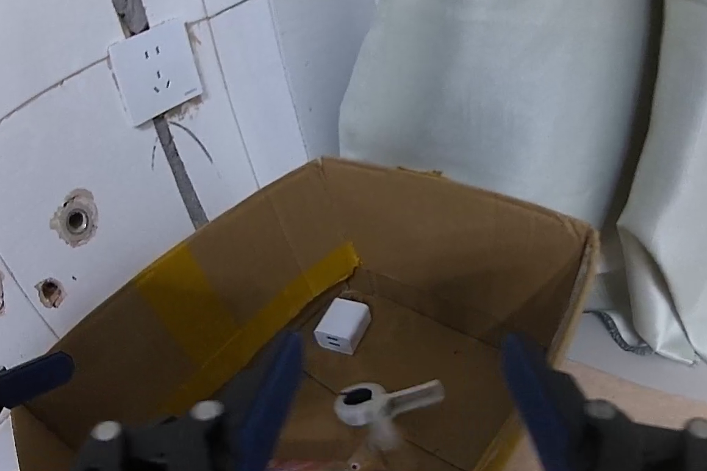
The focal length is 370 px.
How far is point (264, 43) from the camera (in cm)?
27.4
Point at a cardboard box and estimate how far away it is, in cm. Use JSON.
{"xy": [453, 265], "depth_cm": 29.4}
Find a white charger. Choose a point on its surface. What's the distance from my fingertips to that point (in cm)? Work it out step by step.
Where the fingertips would meet: at (406, 341), depth ~ 12.9 cm
White charger: at (341, 329), depth ~ 33.2 cm
Forward = object depth - fingertip depth = 33.2 - 12.9 = 20.3 cm
Right of the fingertips ~ -5.8 cm
Down from the fingertips ~ 4.6 cm
Distance = sqrt(forward**2 + right**2 + down**2) = sqrt(20.3**2 + (-5.8)**2 + 4.6**2) = 21.6 cm
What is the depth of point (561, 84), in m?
0.176
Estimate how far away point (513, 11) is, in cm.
15.3
